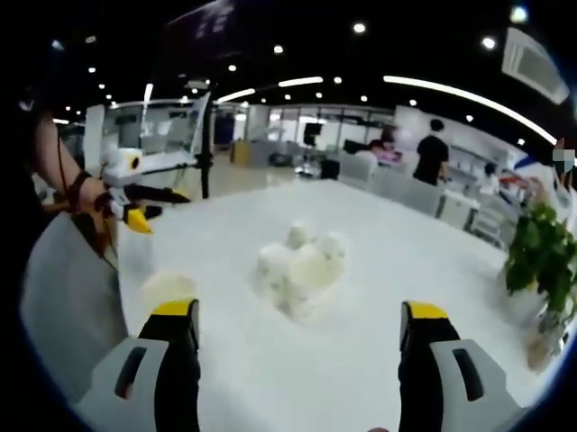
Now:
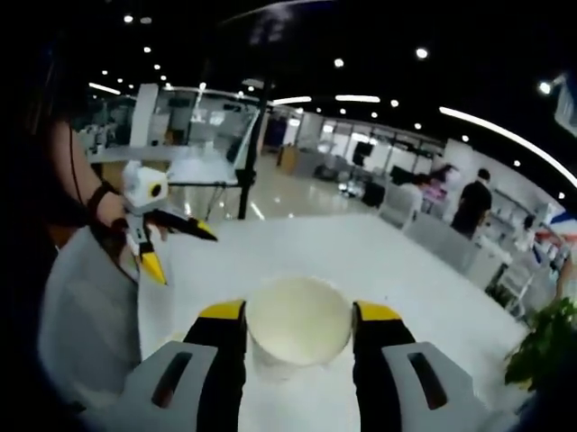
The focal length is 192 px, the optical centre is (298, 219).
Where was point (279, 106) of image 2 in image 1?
[223, 104]
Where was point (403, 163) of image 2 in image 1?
[354, 136]
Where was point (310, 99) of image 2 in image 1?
[254, 91]
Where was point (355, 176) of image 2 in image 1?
[309, 158]
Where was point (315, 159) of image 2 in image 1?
[267, 148]
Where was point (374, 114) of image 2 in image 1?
[319, 94]
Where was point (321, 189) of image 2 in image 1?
[278, 175]
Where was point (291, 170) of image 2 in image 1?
[246, 163]
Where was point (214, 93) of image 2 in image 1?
[158, 102]
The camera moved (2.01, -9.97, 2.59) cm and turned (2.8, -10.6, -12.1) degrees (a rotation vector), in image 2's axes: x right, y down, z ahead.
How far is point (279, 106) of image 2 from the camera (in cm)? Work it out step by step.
In image 1: (223, 104)
Lens distortion: too large to triangulate
Estimated depth ≈ 546.9 cm
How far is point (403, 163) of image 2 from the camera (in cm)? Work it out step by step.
In image 1: (354, 136)
Lens distortion: too large to triangulate
Estimated depth ≈ 490.2 cm
